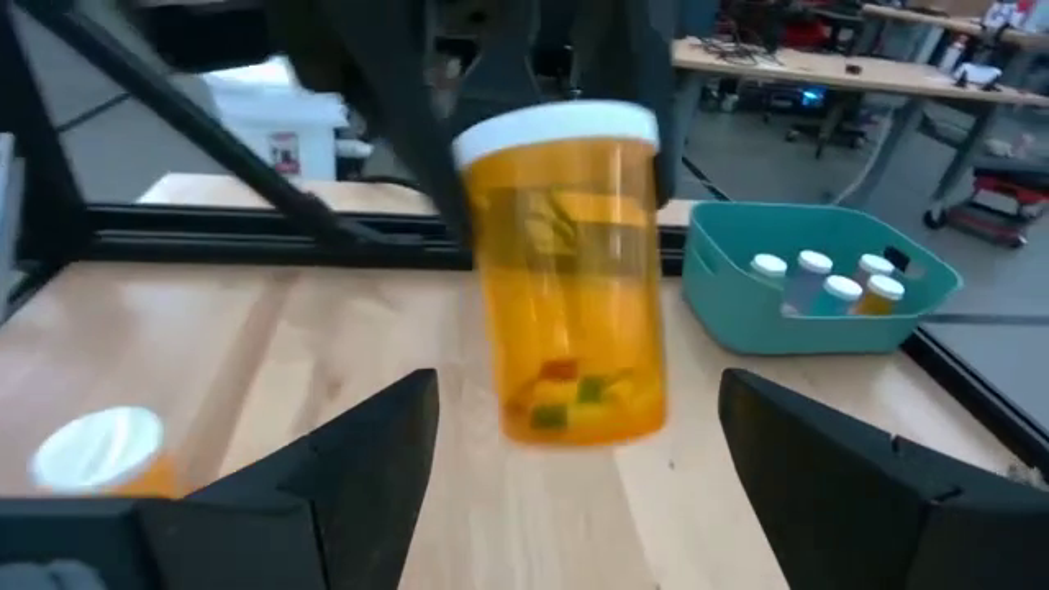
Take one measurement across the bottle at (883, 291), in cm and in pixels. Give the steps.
Physical size ≈ 3.5 cm
Endpoints: (872, 315), (891, 277)
Size in pixels = √((891 - 872)² + (315 - 277)²) = 42 px
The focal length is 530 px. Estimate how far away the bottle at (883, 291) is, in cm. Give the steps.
Distance = focal length × physical size / size in pixels = 530 × 3.5 / 42 = 44.2 cm
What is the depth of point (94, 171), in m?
2.049
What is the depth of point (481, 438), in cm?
34.1
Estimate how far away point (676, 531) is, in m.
0.300
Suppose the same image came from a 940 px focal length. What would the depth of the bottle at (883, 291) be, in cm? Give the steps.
Distance = focal length × physical size / size in pixels = 940 × 3.5 / 42 = 78.3 cm
